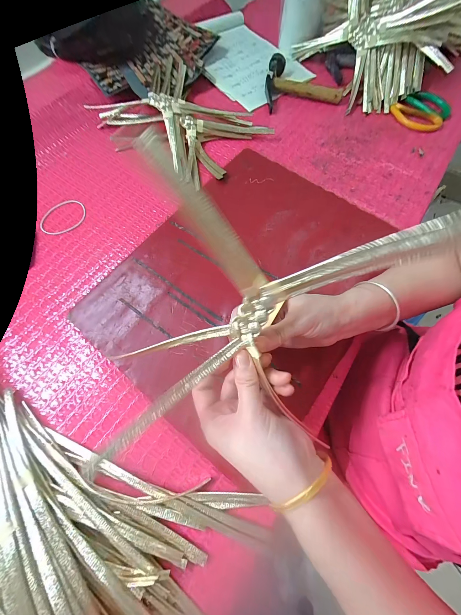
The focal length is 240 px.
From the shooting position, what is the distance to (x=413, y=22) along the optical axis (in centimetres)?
39.9

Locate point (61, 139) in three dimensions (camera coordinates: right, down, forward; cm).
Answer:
(-31.7, -31.6, 44.5)

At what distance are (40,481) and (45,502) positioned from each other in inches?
0.79

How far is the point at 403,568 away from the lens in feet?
0.563

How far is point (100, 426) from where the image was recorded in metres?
0.277

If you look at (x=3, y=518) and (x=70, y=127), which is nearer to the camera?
(x=3, y=518)

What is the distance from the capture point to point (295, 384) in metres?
0.276

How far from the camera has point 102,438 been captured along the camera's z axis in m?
0.271

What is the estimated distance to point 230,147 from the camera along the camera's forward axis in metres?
0.443

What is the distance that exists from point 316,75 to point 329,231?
406 millimetres

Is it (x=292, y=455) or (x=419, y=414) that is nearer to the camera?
(x=292, y=455)

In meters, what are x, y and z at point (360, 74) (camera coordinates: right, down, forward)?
(0.247, -0.442, 0.448)

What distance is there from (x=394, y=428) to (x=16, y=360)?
0.454 metres

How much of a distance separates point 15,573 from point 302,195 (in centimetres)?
52.4

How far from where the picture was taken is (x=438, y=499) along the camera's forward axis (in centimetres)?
19.0

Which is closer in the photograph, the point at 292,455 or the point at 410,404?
the point at 292,455

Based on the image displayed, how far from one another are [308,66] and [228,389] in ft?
2.290

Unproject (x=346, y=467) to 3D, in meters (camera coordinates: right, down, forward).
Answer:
(0.171, 0.236, 0.349)

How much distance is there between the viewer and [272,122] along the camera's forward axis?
0.456 m

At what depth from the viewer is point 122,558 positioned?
219mm

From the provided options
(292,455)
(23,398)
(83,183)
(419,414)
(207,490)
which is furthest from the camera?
(83,183)

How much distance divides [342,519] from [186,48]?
776 mm

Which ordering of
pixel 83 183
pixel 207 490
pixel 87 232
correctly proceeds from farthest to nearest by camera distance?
1. pixel 83 183
2. pixel 87 232
3. pixel 207 490
